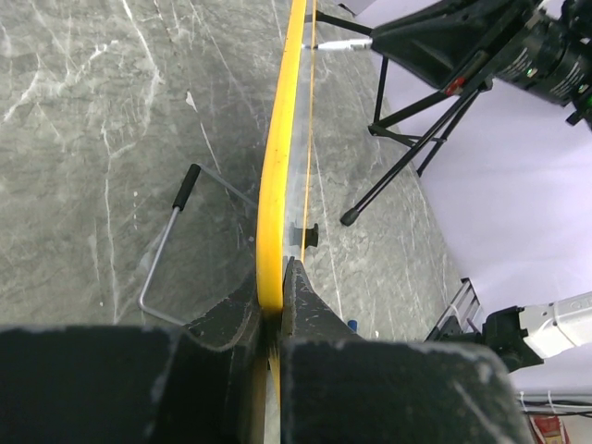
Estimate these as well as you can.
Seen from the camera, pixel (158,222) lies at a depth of 312 mm.
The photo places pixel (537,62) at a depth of 324 mm.
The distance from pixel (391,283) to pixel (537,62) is 364 mm.
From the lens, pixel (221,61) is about 446 mm away.
